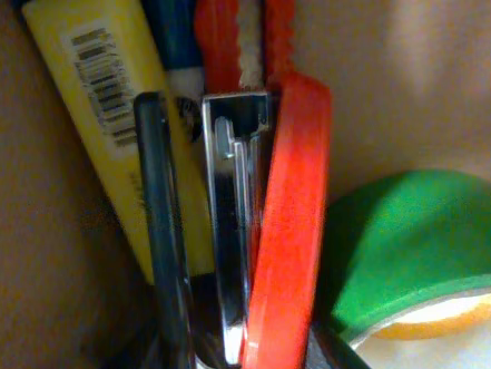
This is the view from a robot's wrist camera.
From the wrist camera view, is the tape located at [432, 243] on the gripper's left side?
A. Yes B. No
B
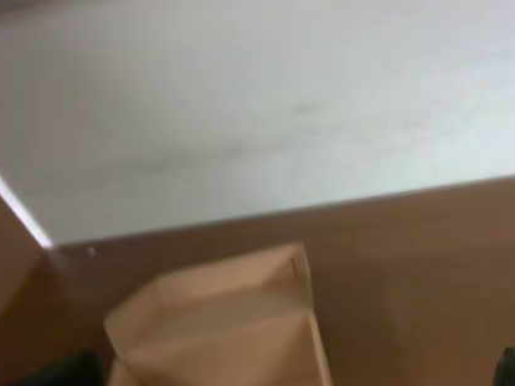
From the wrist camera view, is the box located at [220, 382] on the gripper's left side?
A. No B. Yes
B
